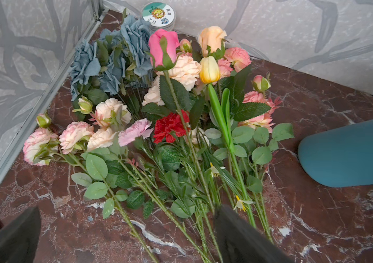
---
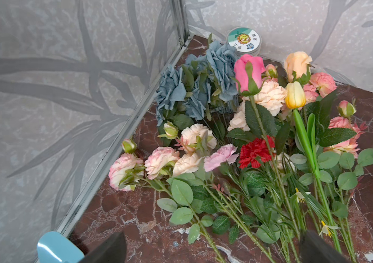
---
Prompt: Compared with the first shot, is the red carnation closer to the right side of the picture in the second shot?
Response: yes

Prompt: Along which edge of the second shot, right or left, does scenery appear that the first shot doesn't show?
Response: left

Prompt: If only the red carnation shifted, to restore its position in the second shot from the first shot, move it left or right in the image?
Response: right

